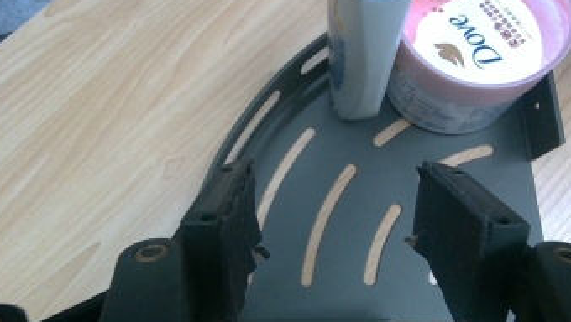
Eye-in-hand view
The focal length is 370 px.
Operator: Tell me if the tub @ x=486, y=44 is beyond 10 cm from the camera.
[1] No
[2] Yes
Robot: 2
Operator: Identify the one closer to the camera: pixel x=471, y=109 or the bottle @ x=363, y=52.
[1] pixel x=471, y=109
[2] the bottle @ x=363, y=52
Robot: 2
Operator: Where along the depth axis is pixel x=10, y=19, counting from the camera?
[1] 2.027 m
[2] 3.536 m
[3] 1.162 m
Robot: 3
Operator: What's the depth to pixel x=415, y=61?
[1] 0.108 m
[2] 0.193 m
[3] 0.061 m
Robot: 2
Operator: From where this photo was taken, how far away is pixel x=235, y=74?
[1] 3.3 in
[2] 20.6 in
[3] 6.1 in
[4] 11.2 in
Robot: 4
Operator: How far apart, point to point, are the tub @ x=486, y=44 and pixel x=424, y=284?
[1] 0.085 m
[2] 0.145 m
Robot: 2
